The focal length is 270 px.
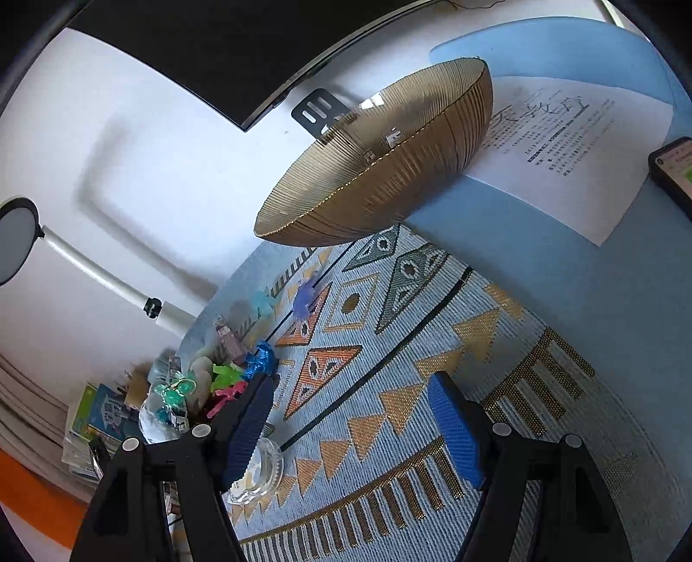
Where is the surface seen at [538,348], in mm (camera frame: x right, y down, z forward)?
(79, 17, 91)

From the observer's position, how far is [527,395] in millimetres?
85

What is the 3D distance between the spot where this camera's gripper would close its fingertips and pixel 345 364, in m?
0.042

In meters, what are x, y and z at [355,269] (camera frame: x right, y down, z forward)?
(0.005, -0.031, 0.219)

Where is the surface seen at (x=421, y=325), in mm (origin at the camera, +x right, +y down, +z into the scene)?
(40, 10, 145)

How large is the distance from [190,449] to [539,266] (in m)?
0.159

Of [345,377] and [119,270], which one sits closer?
[345,377]

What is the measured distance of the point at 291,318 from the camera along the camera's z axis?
0.831 ft

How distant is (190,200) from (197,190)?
0.071ft

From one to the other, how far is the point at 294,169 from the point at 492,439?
328mm

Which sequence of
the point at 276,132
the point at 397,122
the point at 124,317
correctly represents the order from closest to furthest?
the point at 397,122 → the point at 276,132 → the point at 124,317

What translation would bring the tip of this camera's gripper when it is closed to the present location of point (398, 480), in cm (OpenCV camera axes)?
(2.2, 4.4, -2.4)

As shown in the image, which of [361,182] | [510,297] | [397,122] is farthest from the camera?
[397,122]

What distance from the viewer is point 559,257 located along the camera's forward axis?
0.099 metres

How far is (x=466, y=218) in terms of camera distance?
0.157m

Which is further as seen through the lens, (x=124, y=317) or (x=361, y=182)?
(x=124, y=317)

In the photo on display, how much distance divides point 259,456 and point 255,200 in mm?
363

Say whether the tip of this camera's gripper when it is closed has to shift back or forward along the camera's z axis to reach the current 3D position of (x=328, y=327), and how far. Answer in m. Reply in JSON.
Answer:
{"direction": "forward", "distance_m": 0.077}

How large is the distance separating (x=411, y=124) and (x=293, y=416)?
31.3 centimetres

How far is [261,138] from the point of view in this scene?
330 millimetres

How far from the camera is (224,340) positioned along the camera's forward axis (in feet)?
0.927

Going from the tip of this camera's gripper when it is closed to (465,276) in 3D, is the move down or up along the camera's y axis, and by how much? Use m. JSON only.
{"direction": "up", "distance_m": 0.053}

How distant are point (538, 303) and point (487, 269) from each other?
0.037m

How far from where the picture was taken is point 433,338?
0.135 metres

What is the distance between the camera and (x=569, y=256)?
9.4 cm

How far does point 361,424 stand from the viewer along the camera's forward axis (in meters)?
0.139
